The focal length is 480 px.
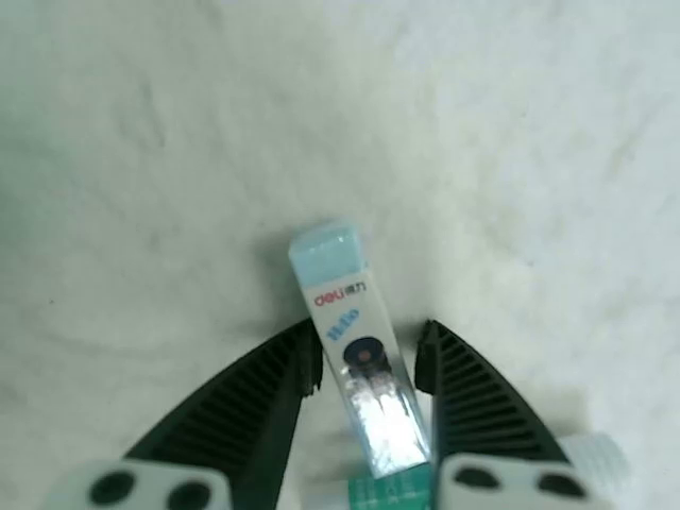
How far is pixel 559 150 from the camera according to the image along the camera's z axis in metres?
0.115

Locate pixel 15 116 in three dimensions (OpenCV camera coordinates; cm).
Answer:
(-7.7, -3.2, 11.0)

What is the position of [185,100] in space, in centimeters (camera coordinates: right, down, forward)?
(-3.8, -3.5, 11.0)

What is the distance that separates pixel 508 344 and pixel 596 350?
24 millimetres

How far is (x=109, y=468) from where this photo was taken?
7.1 centimetres

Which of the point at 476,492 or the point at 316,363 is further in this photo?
the point at 316,363

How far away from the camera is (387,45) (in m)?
0.108

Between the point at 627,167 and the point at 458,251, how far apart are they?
0.045 meters

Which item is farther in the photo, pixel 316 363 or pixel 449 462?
pixel 316 363

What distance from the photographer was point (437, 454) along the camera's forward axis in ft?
0.270

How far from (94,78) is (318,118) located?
51 mm

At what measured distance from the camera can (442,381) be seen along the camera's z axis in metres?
0.101

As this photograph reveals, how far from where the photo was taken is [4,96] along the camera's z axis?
0.358ft

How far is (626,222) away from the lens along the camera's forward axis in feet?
0.392

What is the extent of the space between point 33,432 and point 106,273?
5.3cm

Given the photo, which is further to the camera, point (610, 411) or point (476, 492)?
point (610, 411)

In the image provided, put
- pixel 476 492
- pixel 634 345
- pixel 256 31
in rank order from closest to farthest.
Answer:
1. pixel 476 492
2. pixel 256 31
3. pixel 634 345

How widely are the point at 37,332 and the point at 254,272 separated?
5.9cm

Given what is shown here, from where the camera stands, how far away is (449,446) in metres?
0.083

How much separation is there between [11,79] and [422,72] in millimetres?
93

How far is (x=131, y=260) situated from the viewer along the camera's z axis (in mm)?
119

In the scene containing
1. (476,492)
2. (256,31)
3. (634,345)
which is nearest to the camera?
(476,492)

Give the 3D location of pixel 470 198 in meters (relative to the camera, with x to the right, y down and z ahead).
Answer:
(0.029, -0.014, 0.117)
